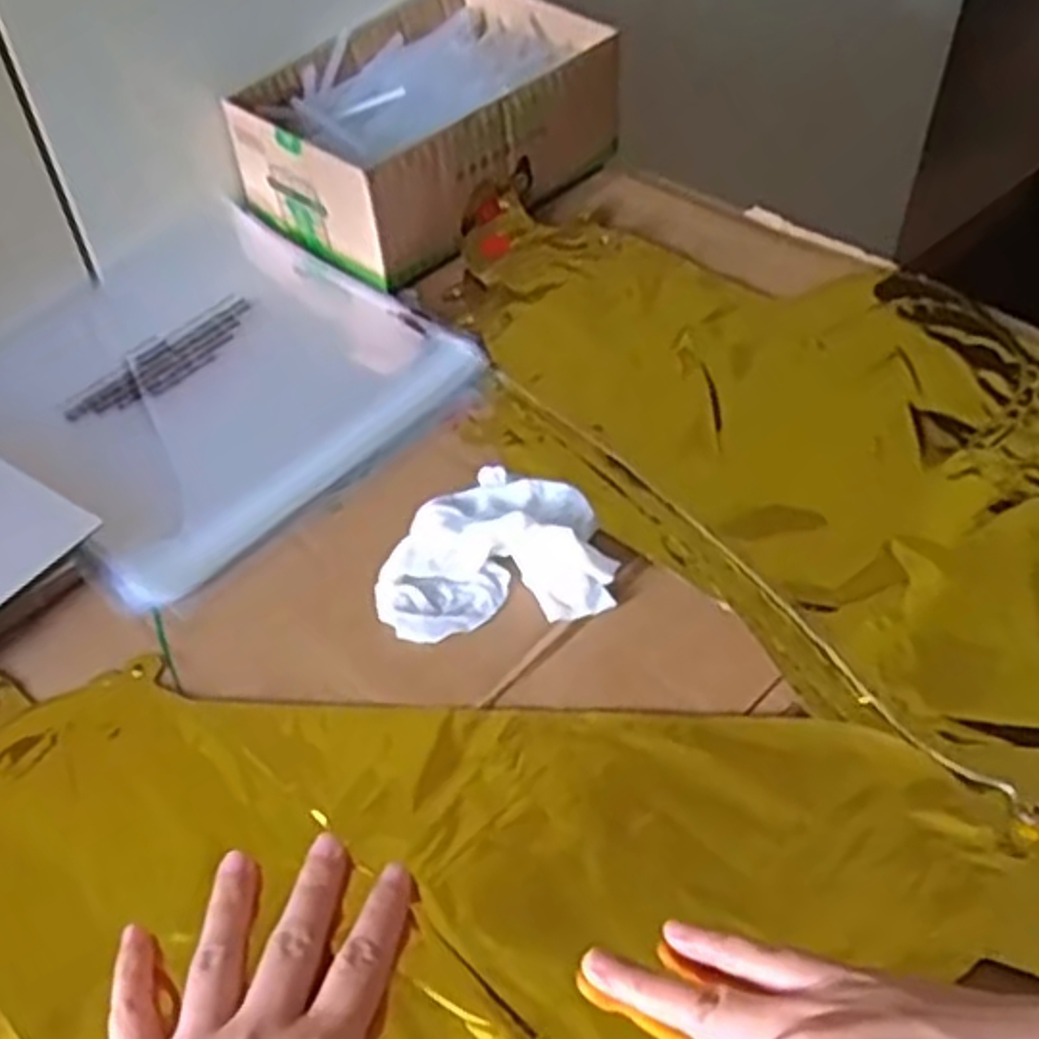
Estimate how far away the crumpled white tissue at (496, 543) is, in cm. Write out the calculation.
Edge pixels: (381, 566), (619, 566)
True size ≈ 9.9 cm
Size in the image = 619 − 381 = 238 px
Focal length ≈ 1130 px
Depth = focal length × true size / size in the image = 1130 × 9.9 / 238 = 47.0 cm
